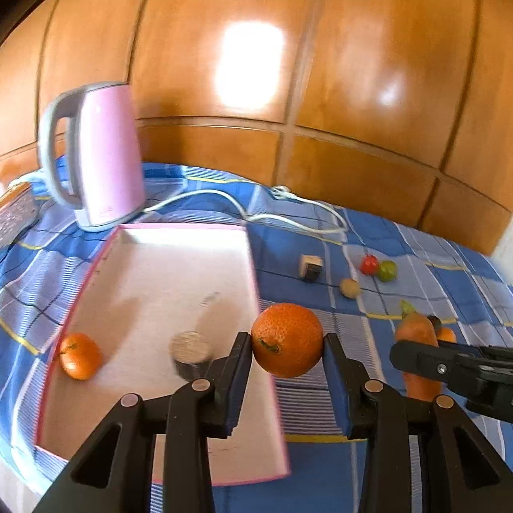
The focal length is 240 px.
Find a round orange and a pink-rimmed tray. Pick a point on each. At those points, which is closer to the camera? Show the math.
Round orange: at (287, 339), depth ≈ 11.1 cm
Pink-rimmed tray: at (162, 276), depth ≈ 26.2 cm
Compare the depths: 11.1 < 26.2
Closer: round orange
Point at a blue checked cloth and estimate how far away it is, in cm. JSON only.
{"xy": [320, 466], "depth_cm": 14.3}
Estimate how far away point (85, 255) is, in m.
0.261
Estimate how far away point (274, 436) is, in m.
0.151
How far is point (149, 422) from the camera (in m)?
0.062
